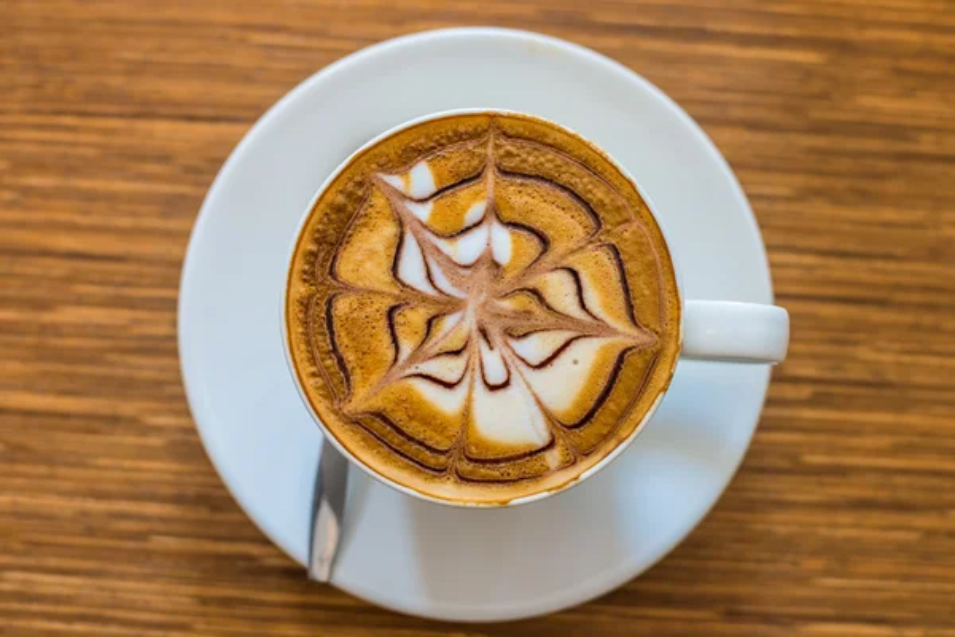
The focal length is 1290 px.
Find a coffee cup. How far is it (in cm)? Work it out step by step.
Position in the image: (492, 309)
Endpoints: (287, 290), (788, 338)
Span in pixels = sqrt((788 - 287)**2 + (338 - 290)**2) = 503 px
Actual span ~ 12.2 cm
Distance from the camera = focal length * actual span / span in pixels = 1290 * 12.2 / 503 = 31.3 cm
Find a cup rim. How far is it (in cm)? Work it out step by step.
Position in the image: (395, 483)
Endpoints: (354, 152), (589, 476)
Span in pixels = sqrt((589 - 354)**2 + (476 - 152)**2) = 400 px
Actual span ~ 9.6 cm
Distance from the camera = focal length * actual span / span in pixels = 1290 * 9.6 / 400 = 31.0 cm
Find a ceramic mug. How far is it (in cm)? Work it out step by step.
Position in the image: (697, 324)
Endpoints: (282, 300), (788, 338)
Span in pixels = sqrt((788 - 282)**2 + (338 - 300)**2) = 507 px
Actual span ~ 12.1 cm
Distance from the camera = focal length * actual span / span in pixels = 1290 * 12.1 / 507 = 30.8 cm
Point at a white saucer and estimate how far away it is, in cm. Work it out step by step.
Position in the image: (384, 516)
Endpoints: (336, 62), (589, 597)
Span in pixels = sqrt((589 - 336)**2 + (597 - 62)**2) = 592 px
Actual span ~ 15.7 cm
Distance from the camera = focal length * actual span / span in pixels = 1290 * 15.7 / 592 = 34.2 cm
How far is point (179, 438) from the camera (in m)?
0.394
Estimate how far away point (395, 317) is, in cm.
31.0
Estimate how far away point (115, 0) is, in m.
0.401
